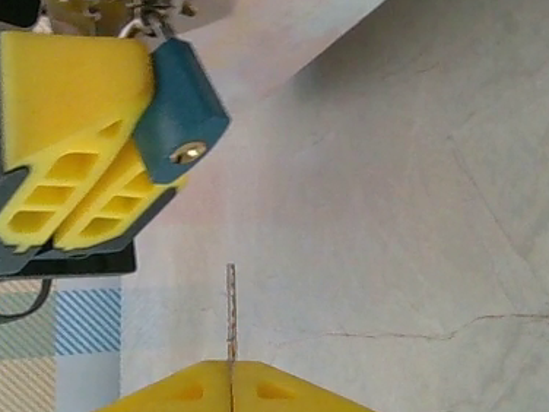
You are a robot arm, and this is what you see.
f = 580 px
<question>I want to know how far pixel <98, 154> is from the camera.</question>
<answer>134 millimetres or so.</answer>
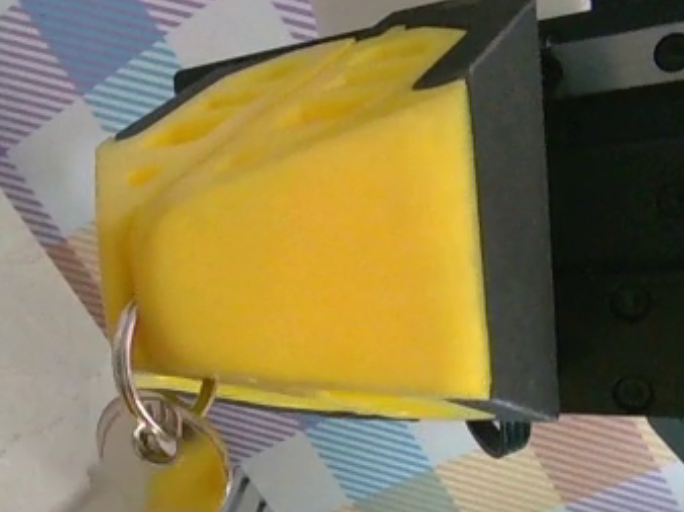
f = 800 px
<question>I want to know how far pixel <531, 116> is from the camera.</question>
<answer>109 millimetres or so.</answer>
